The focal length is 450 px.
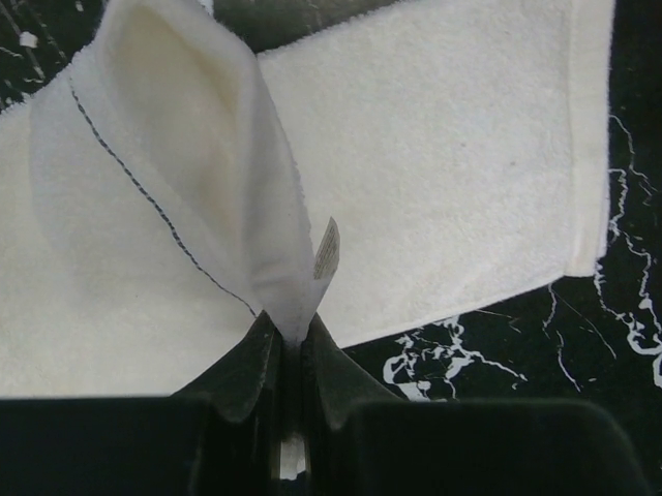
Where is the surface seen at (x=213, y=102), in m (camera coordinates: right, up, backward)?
(-0.047, 0.059, -0.177)

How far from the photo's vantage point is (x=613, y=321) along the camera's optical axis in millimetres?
273

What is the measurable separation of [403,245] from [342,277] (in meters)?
0.036

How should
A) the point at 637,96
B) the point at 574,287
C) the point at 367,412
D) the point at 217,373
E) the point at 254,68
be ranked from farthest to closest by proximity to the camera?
the point at 574,287 > the point at 637,96 > the point at 254,68 > the point at 217,373 > the point at 367,412

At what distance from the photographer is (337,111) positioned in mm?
203

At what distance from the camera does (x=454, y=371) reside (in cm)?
27.6

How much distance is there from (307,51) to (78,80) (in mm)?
99

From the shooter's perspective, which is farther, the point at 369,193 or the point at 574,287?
the point at 574,287

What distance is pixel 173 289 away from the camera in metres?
0.224

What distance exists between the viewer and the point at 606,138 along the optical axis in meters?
0.223

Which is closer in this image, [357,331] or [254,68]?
[254,68]

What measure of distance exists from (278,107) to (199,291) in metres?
0.100

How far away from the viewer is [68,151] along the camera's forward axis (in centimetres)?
19.2

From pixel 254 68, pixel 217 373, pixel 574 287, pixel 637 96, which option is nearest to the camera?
pixel 217 373

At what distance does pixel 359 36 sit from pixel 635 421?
0.307m

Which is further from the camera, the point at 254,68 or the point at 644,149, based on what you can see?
the point at 644,149

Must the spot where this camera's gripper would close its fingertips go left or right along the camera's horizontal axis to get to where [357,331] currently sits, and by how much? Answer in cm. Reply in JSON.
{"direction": "right", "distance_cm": 2.7}

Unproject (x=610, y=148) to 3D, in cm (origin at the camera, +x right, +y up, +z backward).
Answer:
(13.6, 4.9, -22.6)

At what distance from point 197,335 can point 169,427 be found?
8.58 inches

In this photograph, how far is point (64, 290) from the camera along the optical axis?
219 mm

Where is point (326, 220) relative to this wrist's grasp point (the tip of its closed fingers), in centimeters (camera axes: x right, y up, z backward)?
(1.0, 3.4, -7.5)

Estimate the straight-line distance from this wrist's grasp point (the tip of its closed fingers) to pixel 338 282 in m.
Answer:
0.092

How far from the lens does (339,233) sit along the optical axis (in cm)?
22.7

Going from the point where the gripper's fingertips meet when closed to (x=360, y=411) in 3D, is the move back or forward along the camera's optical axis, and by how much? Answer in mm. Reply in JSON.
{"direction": "back", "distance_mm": 116}

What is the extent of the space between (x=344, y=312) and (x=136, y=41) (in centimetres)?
16.2

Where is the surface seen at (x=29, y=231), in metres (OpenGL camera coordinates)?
(-0.146, 0.008, -0.205)

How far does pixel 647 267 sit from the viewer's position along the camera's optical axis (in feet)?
0.849
